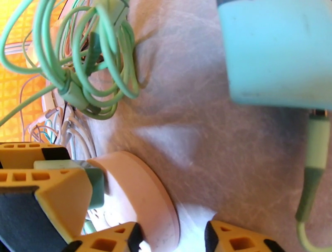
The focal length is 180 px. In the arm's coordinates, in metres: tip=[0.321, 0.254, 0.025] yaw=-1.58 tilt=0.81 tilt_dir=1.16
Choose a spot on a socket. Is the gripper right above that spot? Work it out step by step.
Socket: at (143, 195)
Going straight down, the gripper lands at: (190, 212)
Error right in the image ≈ -0.018 m
Error up in the image ≈ 0.013 m
Image right, in the arm's axes = (cos(yaw), sin(yaw)) = (cos(-1.58), sin(-1.58)) = (-0.009, -1.000)
Image up, in the arm's axes = (-sin(yaw), cos(yaw)) = (1.000, -0.009)
Move = error right × image right + error up × image up = -0.018 × (-0.009, -1.000) + 0.013 × (1.000, -0.009) = (0.013, 0.018) m
Target = tip + move = (0.321, 0.254) + (0.013, 0.018) = (0.334, 0.272) m
Distance to move = √(0.013² + 0.018²) = 0.022 m
Lined up (within 0.02 m)? 0.022 ≥ 0.02, so no
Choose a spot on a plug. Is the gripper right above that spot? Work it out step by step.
Plug: at (94, 182)
Going straight down, the gripper lands at: (190, 212)
Error right in the image ≈ -0.037 m
Error up in the image ≈ 0.021 m
Image right, in the arm's axes = (cos(yaw), sin(yaw)) = (cos(-1.58), sin(-1.58)) = (-0.009, -1.000)
Image up, in the arm's axes = (-sin(yaw), cos(yaw)) = (1.000, -0.009)
Move = error right × image right + error up × image up = -0.037 × (-0.009, -1.000) + 0.021 × (1.000, -0.009) = (0.021, 0.037) m
Target = tip + move = (0.321, 0.254) + (0.021, 0.037) = (0.342, 0.291) m
Distance to move = √(0.021² + 0.037²) = 0.043 m
Lined up (within 0.02 m)? 0.043 ≥ 0.02, so no
